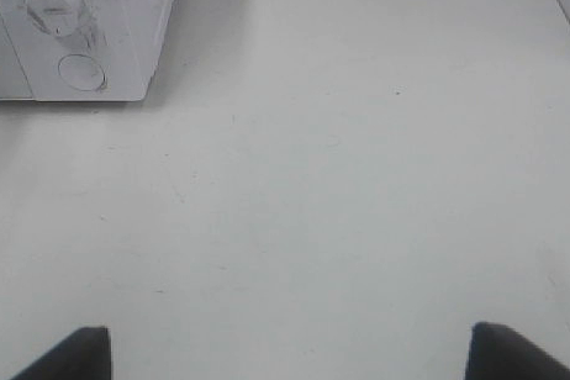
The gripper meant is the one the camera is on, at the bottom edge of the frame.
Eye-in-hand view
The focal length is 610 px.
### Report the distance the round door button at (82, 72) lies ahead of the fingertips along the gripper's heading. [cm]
about 40.3 centimetres

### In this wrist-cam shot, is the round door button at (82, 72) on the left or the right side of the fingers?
left

